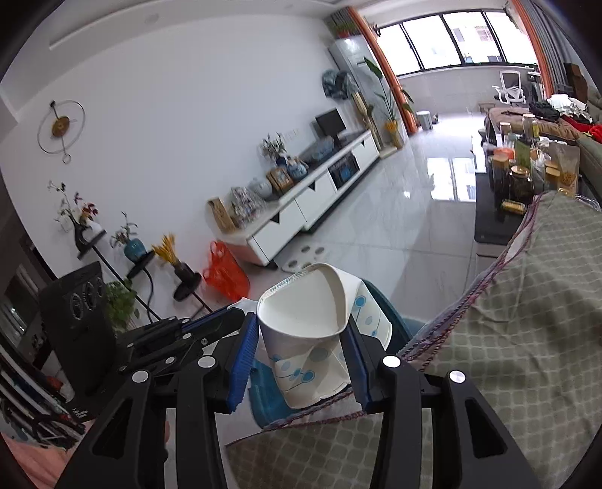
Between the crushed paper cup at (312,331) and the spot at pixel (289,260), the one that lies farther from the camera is the spot at pixel (289,260).
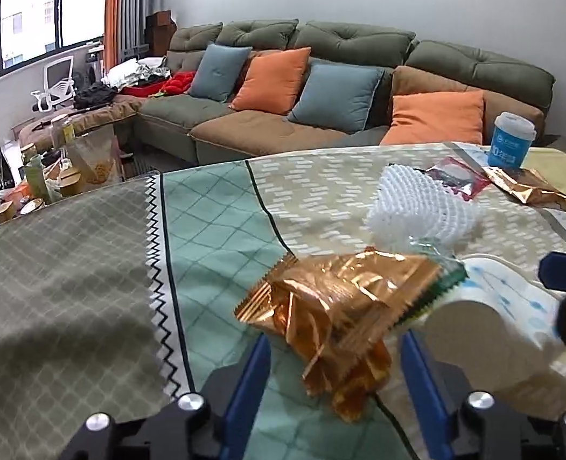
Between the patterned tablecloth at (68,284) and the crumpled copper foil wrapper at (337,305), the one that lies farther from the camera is the patterned tablecloth.
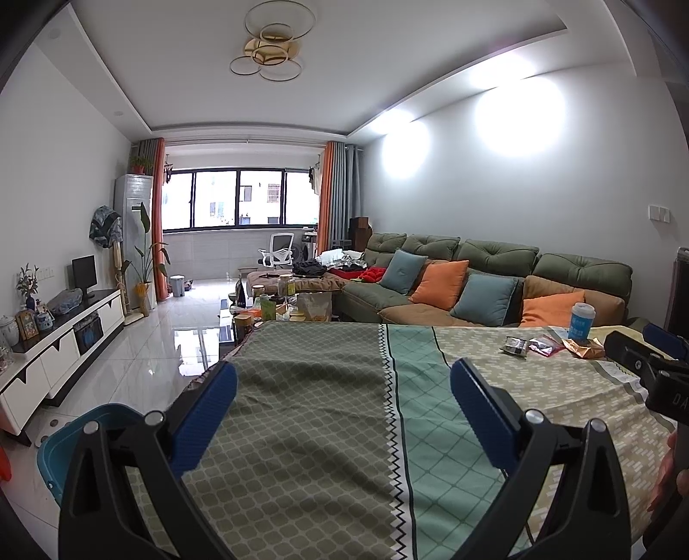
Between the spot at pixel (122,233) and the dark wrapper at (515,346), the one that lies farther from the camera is the spot at pixel (122,233).
